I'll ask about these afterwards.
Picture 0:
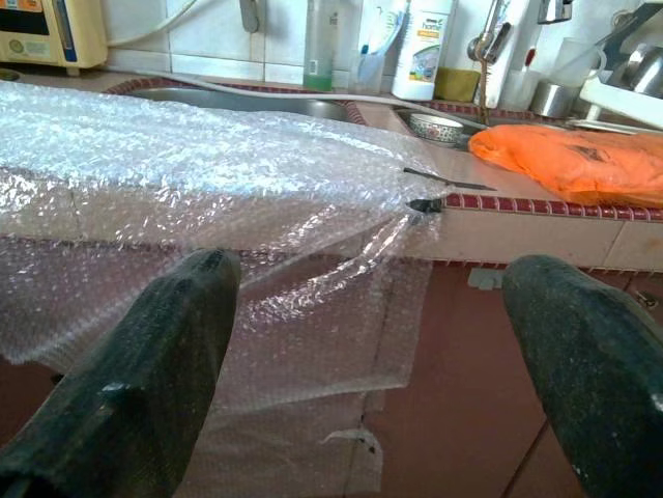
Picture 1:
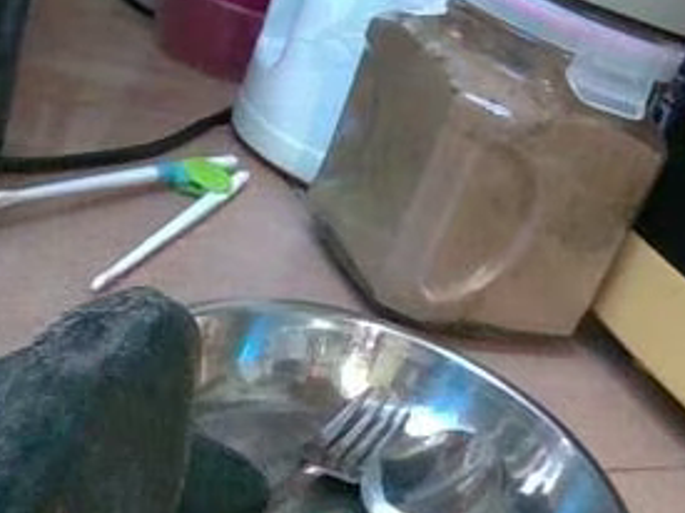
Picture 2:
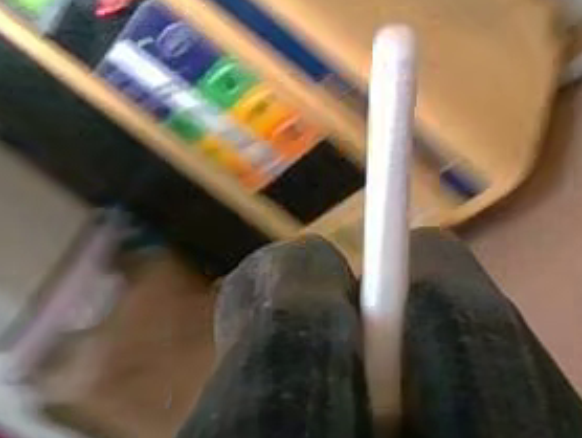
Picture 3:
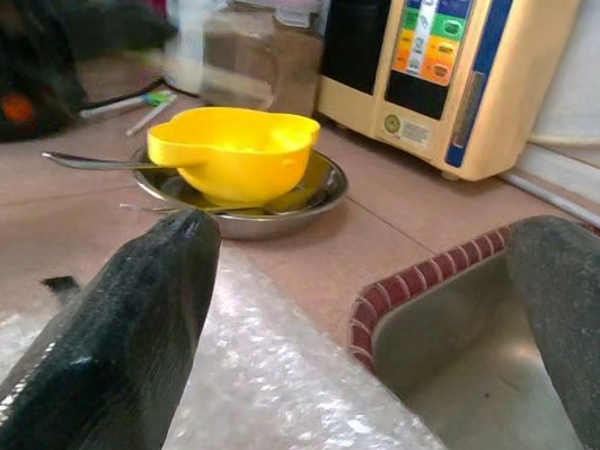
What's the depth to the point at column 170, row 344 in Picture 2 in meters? 0.486 metres
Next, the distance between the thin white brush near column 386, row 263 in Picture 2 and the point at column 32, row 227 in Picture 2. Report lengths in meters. 0.450 metres
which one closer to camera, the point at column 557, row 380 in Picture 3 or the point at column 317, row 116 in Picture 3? the point at column 557, row 380 in Picture 3
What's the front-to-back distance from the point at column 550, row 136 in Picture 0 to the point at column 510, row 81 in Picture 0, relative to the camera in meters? 0.343 metres
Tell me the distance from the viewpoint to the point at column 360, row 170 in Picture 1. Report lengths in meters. 0.436 metres
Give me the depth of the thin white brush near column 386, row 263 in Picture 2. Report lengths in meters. 0.079 metres
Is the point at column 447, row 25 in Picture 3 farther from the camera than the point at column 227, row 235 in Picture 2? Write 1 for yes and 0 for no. 0
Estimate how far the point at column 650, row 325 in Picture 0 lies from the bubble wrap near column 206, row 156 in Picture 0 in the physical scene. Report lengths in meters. 0.378 metres
